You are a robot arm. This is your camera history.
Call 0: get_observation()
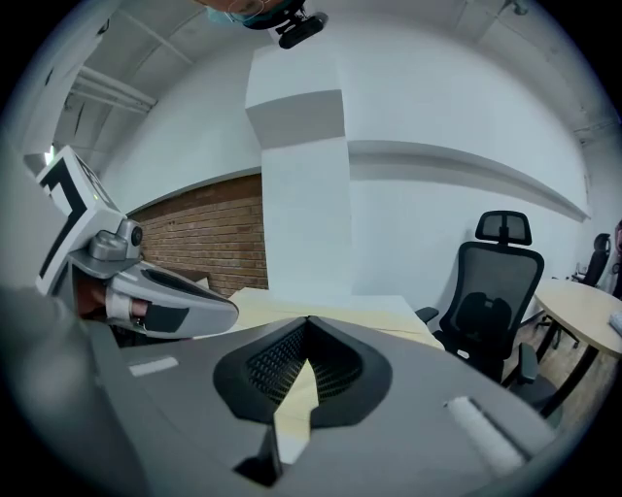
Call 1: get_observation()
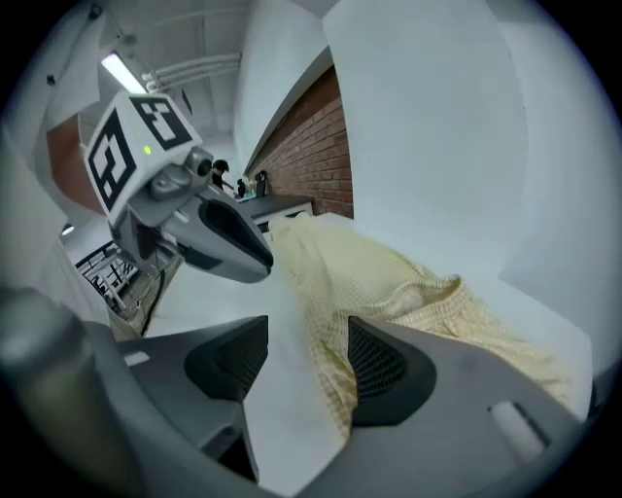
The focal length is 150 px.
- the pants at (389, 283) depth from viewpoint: 22 cm
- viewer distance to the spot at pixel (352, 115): 32 cm
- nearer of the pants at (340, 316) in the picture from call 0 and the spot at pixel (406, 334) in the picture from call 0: The spot at pixel (406, 334) in the picture from call 0
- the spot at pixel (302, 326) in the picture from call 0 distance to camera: 10 cm
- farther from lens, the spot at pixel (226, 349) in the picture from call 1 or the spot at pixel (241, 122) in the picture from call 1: The spot at pixel (241, 122) in the picture from call 1
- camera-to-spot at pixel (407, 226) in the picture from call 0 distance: 72 cm
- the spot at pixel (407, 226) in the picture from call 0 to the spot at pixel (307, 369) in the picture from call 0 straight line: 80 cm
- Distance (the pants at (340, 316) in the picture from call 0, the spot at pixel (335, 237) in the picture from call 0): 32 cm
